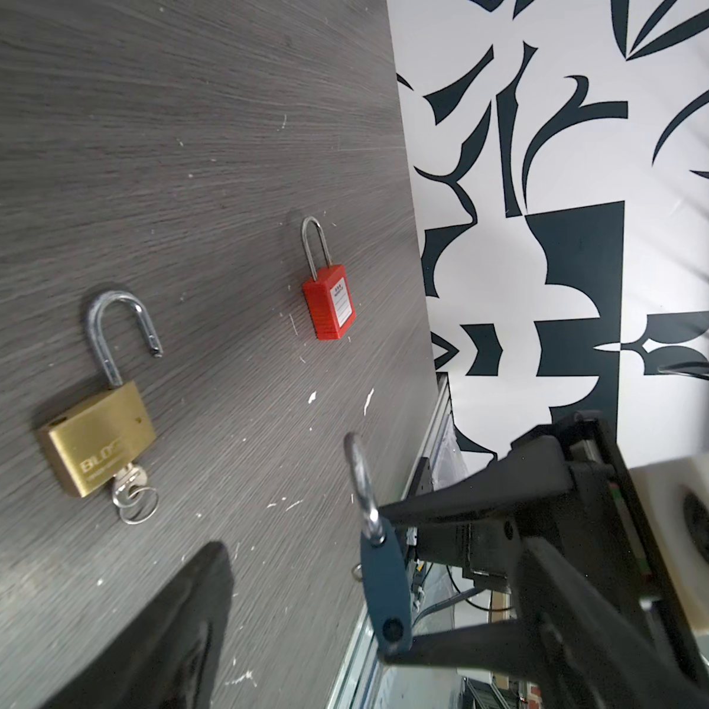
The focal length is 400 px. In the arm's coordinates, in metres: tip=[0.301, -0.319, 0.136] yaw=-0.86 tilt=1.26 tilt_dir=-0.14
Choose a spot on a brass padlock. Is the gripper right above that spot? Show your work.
Brass padlock: pixel (94, 439)
Spot straight below the gripper: (47, 526)
Gap right in the image ≈ 0.004 m
Gap up in the image ≈ 0.028 m
Image right, in the arm's axes = (cos(yaw), sin(yaw)) = (cos(-0.86), sin(-0.86)) = (0.652, -0.758)
Image up, in the arm's axes = (-sin(yaw), cos(yaw)) = (0.758, 0.652)
Move = gap right · image right + gap up · image up = 0.004 · (0.652, -0.758) + 0.028 · (0.758, 0.652) = (0.024, 0.015) m
New position = tip + move = (0.301, -0.319) + (0.024, 0.015) = (0.325, -0.304) m
Distance to move = √(0.024² + 0.015²) = 0.028 m
Lined up (within 0.02 m)? 0.028 ≥ 0.02, so no
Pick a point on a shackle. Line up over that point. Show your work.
Shackle: pixel (110, 296)
Spot straight below the gripper: (47, 526)
Gap right in the image ≈ 0.005 m
Gap up in the image ≈ 0.080 m
Image right, in the arm's axes = (cos(yaw), sin(yaw)) = (cos(-0.86), sin(-0.86)) = (0.652, -0.758)
Image up, in the arm's axes = (-sin(yaw), cos(yaw)) = (0.758, 0.652)
Move = gap right · image right + gap up · image up = 0.005 · (0.652, -0.758) + 0.080 · (0.758, 0.652) = (0.064, 0.048) m
New position = tip + move = (0.301, -0.319) + (0.064, 0.048) = (0.365, -0.271) m
Distance to move = √(0.064² + 0.048²) = 0.080 m
Lined up before moving (within 0.02 m)? 0.080 ≥ 0.02, so no
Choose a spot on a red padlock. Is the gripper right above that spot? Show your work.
Red padlock: pixel (327, 289)
Spot straight below the gripper: (47, 526)
Gap right in the image ≈ 0.154 m
Gap up in the image ≈ 0.127 m
Image right, in the arm's axes = (cos(yaw), sin(yaw)) = (cos(-0.86), sin(-0.86)) = (0.652, -0.758)
Image up, in the arm's axes = (-sin(yaw), cos(yaw)) = (0.758, 0.652)
Move = gap right · image right + gap up · image up = 0.154 · (0.652, -0.758) + 0.127 · (0.758, 0.652) = (0.197, -0.034) m
New position = tip + move = (0.301, -0.319) + (0.197, -0.034) = (0.498, -0.353) m
Distance to move = √(0.197² + (-0.034)²) = 0.200 m
Lined up (within 0.02 m)? 0.200 ≥ 0.02, so no
